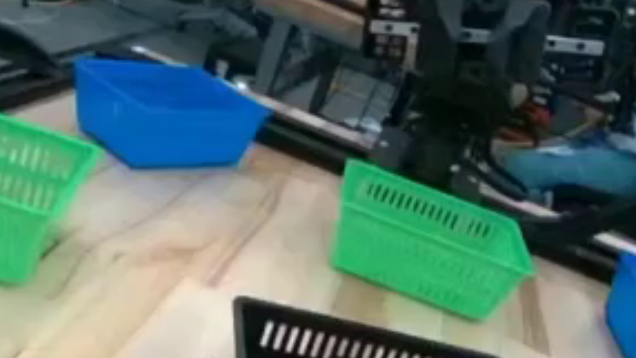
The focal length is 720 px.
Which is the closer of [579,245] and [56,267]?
[56,267]

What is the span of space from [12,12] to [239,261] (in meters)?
3.905

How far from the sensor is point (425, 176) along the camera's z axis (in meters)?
0.756

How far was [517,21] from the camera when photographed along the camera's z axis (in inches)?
21.57

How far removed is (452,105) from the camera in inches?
29.39

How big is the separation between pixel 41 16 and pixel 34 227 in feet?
13.571

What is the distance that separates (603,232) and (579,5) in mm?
289

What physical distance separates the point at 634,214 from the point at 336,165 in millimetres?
320

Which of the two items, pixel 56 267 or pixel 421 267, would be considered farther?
pixel 421 267

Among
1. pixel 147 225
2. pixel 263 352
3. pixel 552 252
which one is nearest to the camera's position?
pixel 263 352

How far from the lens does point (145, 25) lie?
4.810 meters

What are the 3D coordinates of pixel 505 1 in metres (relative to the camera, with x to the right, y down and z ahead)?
(0.137, -0.129, 0.572)

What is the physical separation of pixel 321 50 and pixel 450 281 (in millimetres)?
2520

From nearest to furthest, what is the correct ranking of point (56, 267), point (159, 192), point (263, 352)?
point (263, 352) → point (56, 267) → point (159, 192)

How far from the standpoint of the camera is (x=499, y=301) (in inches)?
21.49

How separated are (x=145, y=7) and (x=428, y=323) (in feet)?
15.956

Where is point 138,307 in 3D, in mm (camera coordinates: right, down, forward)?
(-106, 76, 412)

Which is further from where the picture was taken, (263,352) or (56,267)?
(56,267)

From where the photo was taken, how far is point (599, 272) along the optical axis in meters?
0.756

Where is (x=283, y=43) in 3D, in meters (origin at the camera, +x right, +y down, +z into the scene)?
(-0.107, -0.387, 2.159)

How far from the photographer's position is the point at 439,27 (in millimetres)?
581

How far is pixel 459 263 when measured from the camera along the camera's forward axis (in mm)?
542

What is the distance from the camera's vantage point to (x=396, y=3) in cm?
60.5
